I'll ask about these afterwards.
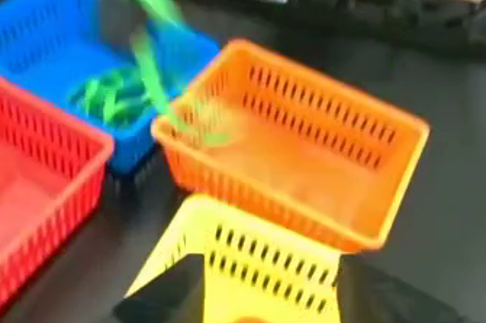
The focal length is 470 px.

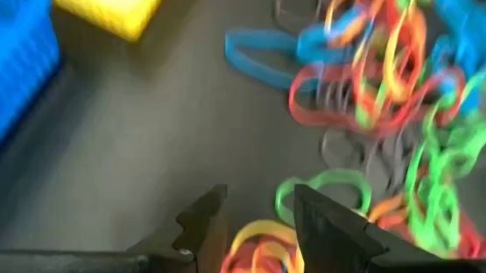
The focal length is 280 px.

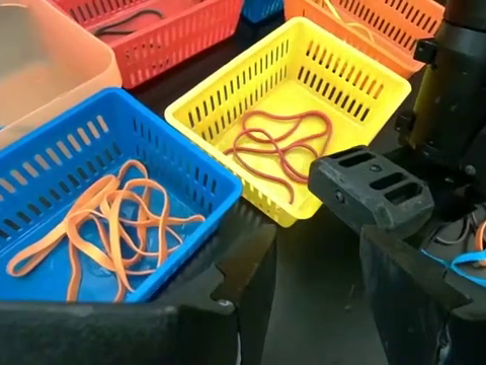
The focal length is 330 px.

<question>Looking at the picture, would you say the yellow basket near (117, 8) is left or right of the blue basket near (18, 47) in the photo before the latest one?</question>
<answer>right</answer>
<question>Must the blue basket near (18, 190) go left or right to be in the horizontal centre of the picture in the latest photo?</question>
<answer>right</answer>
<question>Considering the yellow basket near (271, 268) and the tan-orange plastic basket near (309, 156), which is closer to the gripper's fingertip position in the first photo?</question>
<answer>yellow basket</answer>
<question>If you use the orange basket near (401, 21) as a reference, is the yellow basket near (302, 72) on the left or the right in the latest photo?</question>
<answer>left</answer>
